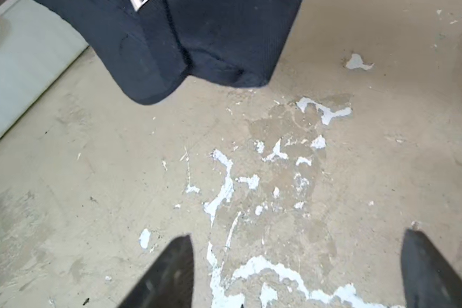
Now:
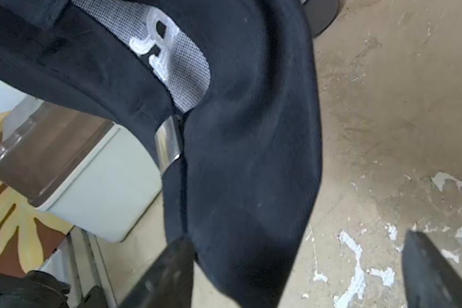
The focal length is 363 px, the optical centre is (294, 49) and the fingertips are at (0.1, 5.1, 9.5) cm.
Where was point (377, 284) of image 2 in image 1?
[243, 188]
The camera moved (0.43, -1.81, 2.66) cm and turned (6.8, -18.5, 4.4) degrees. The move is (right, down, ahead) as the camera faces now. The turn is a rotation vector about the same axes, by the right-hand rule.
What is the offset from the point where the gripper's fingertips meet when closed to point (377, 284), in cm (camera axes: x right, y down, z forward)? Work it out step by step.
Match in image 1: (243, 188)
Lens distortion: small, but non-square pixels can throw off triangulation
Depth ≈ 30.9 cm
Right of the camera ≈ 7.0 cm
Down from the camera ≈ 18.6 cm
Offset = (right, down, depth) - fingertips = (7.0, 18.6, 30.9) - (0.1, 5.1, 9.5) = (6.9, 13.5, 21.4) cm
Would closing now pinch that exact spot? no
